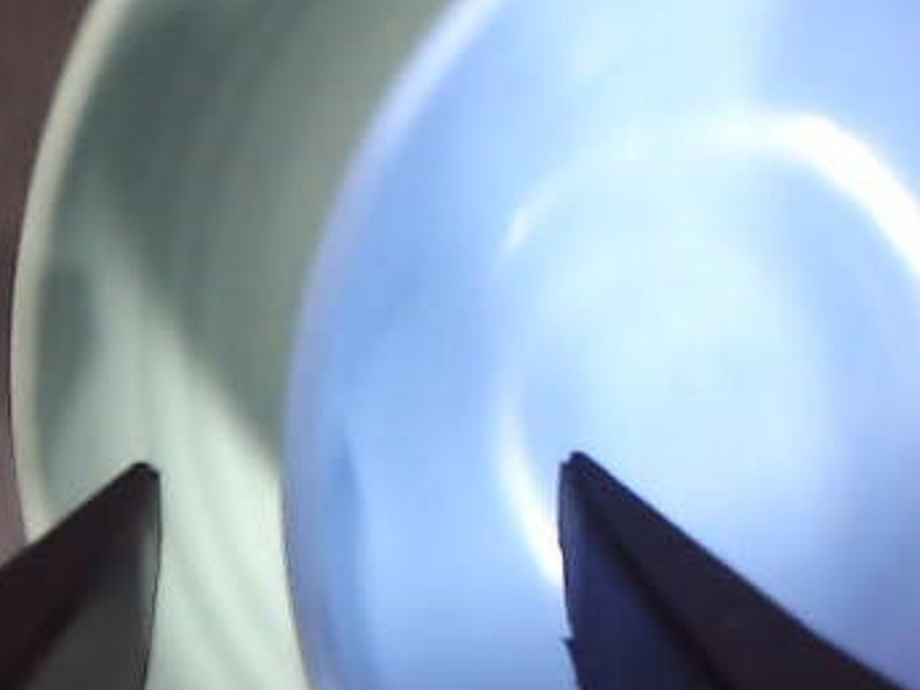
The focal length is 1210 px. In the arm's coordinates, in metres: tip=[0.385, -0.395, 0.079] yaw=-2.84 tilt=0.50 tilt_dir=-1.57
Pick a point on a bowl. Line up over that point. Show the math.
Bowl: at (748, 360)
Spot straight below the gripper: (341, 472)
Gap right in the picture ≈ 0.062 m
Gap up in the picture ≈ 0.013 m
Picture right, in the arm's axes = (cos(yaw), sin(yaw)) = (cos(-2.84), sin(-2.84)) = (-0.955, -0.297)
Picture up, in the arm's axes = (-sin(yaw), cos(yaw)) = (0.297, -0.955)
Move = gap right × picture right + gap up × picture up = 0.062 × (-0.955, -0.297) + 0.013 × (0.297, -0.955) = (-0.055, -0.031) m
New position = tip + move = (0.385, -0.395) + (-0.055, -0.031) = (0.330, -0.426) m
Distance to move = √((-0.055)² + (-0.031)²) = 0.063 m
Lined up already (within 0.02 m)? 0.063 ≥ 0.02, so no
